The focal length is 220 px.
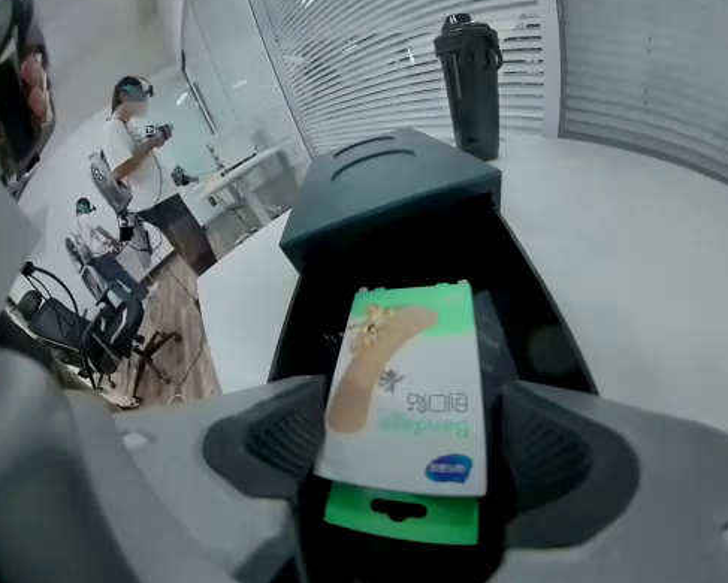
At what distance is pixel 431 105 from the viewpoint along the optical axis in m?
0.43

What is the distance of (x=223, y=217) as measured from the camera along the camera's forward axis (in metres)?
3.09

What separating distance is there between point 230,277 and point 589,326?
0.36 meters

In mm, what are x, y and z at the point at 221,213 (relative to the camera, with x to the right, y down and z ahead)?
(-2115, -1091, 3005)

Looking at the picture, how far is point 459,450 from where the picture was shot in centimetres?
7.2

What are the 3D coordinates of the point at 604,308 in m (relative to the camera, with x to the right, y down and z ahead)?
(0.150, 0.015, 0.095)

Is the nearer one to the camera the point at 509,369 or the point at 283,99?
the point at 509,369

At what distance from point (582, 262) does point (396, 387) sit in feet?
0.53

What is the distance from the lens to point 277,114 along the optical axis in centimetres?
103.6

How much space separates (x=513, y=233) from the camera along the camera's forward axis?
0.10 metres

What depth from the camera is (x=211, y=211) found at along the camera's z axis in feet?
9.55

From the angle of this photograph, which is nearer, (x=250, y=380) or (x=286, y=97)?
(x=250, y=380)

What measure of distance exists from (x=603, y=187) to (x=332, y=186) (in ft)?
0.98

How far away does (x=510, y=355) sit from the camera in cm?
10.8

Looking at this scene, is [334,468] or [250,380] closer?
[334,468]

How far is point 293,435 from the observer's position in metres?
0.07

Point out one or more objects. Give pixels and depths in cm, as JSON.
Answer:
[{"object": "small package", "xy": [405, 369], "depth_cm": 9.9}, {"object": "container", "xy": [371, 216], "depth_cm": 12.9}]

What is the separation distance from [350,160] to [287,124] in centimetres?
117.8
